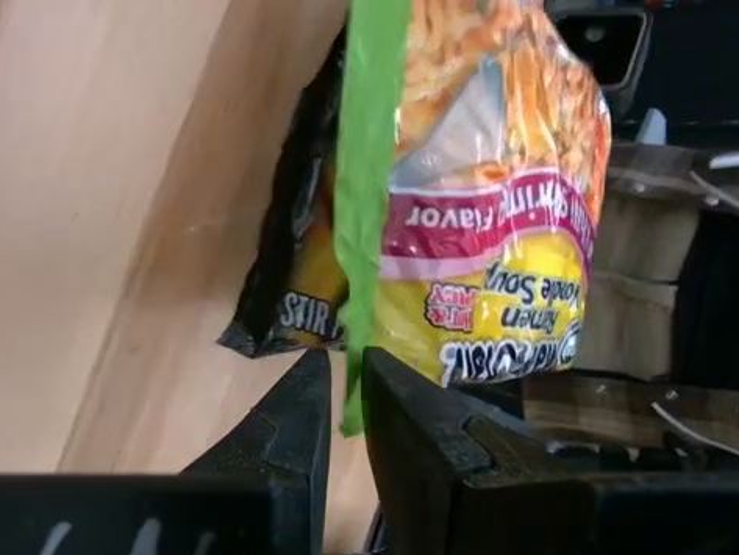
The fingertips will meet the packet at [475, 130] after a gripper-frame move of 3 centimeters right, 5 centimeters up and 3 centimeters forward.
